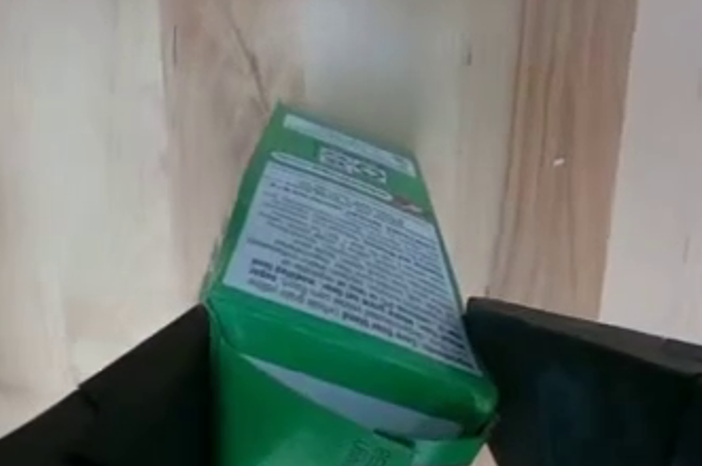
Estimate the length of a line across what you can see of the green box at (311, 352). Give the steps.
Real span ≈ 3.6 cm
Endpoints: (212, 348), (473, 359)
Apparent span = √((473 - 212)² + (359 - 348)²) = 261 px
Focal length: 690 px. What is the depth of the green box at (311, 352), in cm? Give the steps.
Distance = focal length × real span / apparent span = 690 × 3.6 / 261 = 9.5 cm
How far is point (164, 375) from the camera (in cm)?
7.8
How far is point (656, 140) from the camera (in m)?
0.18
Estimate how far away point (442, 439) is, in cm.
8.9
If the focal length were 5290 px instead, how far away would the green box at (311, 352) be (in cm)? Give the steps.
Distance = focal length × real span / apparent span = 5290 × 3.6 / 261 = 73.0 cm
